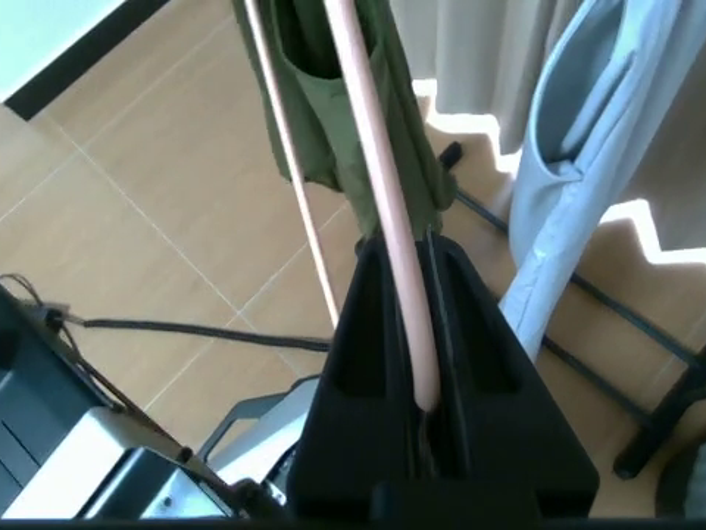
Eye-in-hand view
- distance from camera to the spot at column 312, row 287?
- 1.24 metres
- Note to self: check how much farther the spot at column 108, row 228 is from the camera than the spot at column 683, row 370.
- 0.48 metres
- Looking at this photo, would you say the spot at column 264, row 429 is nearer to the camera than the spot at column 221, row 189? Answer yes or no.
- Yes
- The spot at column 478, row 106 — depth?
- 1.14 metres
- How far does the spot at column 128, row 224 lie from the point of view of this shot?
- 1.42 metres
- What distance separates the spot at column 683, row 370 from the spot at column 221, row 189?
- 1.22 metres
